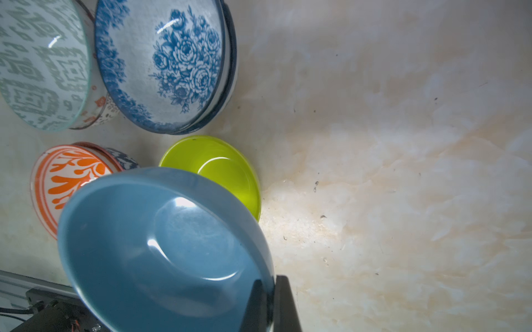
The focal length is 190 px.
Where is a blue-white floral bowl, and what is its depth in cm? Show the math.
Position in the image: (167, 45)
Edge pixels: (99, 67), (235, 67)
Apparent size = 235 − 99 = 136 px
Real size ≈ 11.4 cm
Depth = focal length × real size ÷ apparent size = 190 × 11.4 ÷ 136 = 15.9 cm
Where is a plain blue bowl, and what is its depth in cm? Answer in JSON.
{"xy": [165, 255], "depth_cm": 13.2}
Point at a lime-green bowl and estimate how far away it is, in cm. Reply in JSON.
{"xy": [200, 155], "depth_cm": 20.5}
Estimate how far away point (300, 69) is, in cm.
18.0
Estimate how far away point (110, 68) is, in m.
0.16
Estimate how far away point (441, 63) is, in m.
0.15
